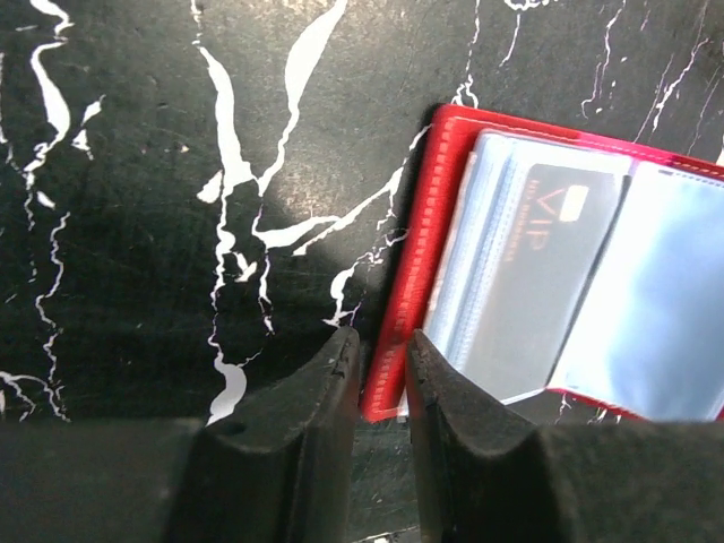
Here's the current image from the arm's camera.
### Is the spot at x=23, y=235 nearer to the camera than the spot at x=355, y=182, or the other way round?
spot at x=23, y=235

### depth check: the spot at x=467, y=396 vs the spot at x=385, y=29, which is farther
spot at x=385, y=29

### Compare the depth of the spot at x=174, y=44 and the spot at x=622, y=137; which is closer to the camera?
spot at x=174, y=44

